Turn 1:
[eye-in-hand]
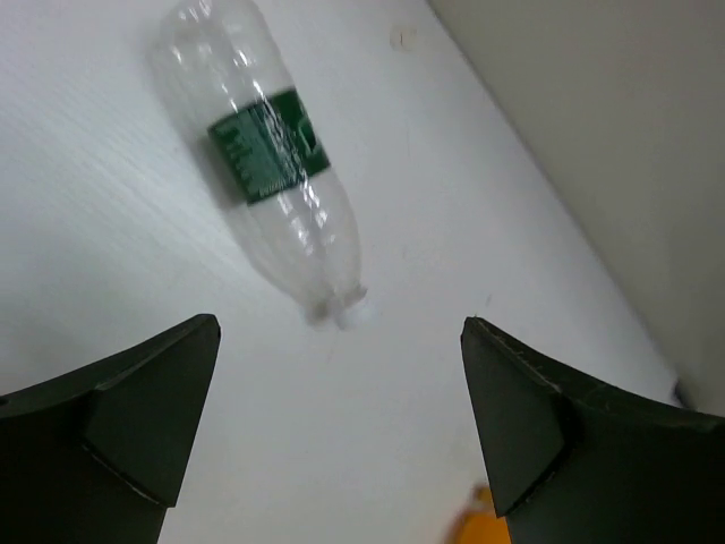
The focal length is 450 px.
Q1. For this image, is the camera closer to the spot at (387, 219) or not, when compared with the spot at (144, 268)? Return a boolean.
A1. False

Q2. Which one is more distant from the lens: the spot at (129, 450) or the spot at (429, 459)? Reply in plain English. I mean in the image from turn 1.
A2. Probably the spot at (429, 459).

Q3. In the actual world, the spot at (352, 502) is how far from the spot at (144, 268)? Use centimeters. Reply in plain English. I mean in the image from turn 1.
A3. Approximately 25.5 cm.

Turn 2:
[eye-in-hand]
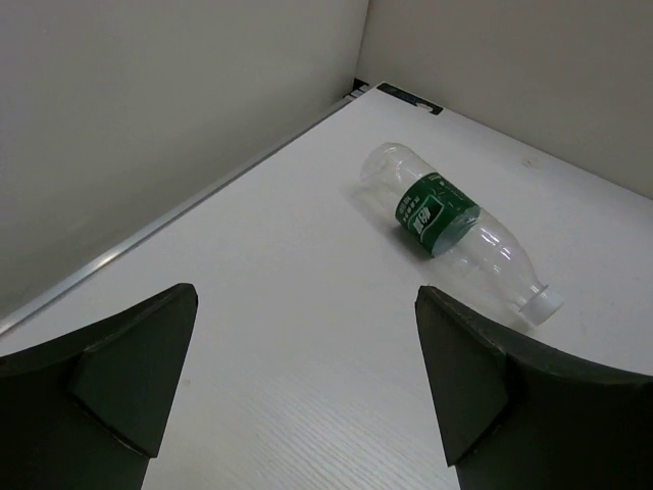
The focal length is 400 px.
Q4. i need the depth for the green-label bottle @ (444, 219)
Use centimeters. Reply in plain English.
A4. Close to 35.2 cm.

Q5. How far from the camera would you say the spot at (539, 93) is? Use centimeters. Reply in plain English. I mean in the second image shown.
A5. Approximately 57.8 cm.

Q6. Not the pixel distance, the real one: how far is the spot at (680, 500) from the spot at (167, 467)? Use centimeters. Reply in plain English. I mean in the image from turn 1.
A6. Looks like 10.7 cm.

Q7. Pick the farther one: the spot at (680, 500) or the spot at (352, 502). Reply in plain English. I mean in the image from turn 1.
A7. The spot at (352, 502) is further away.

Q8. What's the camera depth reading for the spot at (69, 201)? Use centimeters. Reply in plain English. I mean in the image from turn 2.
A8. Roughly 35.5 cm from the viewpoint.

